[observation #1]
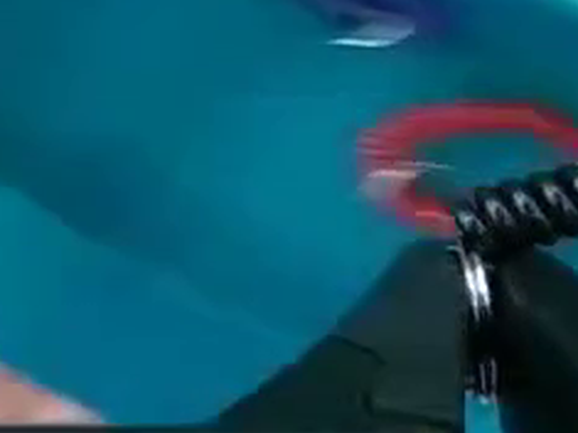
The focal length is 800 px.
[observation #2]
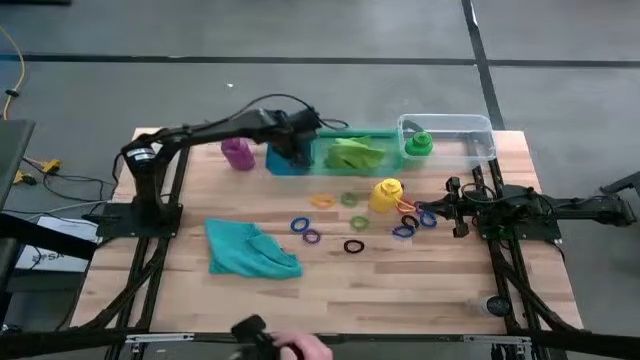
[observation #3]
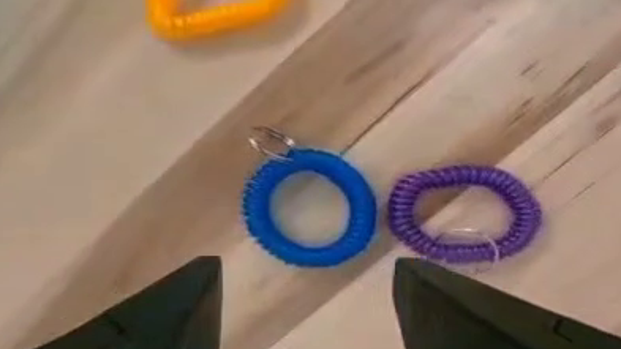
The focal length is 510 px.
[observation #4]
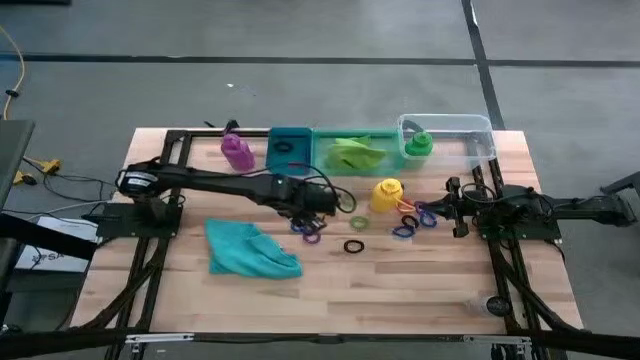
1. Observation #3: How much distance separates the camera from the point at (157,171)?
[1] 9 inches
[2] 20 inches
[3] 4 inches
1
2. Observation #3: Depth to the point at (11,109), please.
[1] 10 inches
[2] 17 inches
1
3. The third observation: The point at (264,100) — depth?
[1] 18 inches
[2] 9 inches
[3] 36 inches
2
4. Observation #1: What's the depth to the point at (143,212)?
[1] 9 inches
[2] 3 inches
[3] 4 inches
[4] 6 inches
1
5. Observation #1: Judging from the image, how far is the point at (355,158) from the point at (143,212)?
2 inches.
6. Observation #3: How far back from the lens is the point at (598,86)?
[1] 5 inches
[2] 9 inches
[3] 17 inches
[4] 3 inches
2
